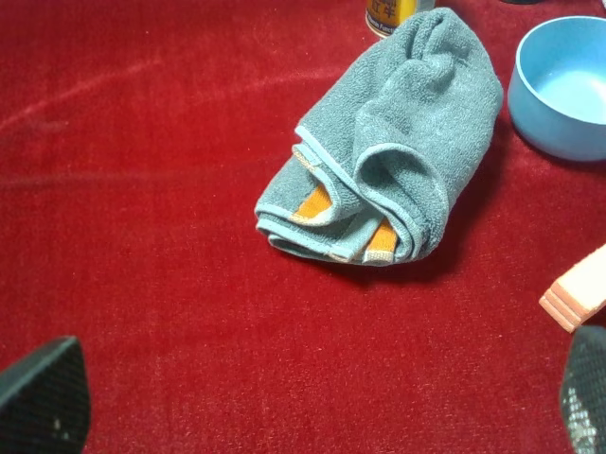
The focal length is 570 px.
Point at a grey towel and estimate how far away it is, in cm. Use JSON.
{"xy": [388, 142], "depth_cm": 34.9}
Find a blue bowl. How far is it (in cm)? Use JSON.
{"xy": [563, 85], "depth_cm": 48.5}
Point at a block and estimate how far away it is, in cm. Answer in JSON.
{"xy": [578, 288], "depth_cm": 35.4}
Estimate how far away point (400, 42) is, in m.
0.403
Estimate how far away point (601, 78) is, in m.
0.479
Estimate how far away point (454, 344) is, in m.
0.373
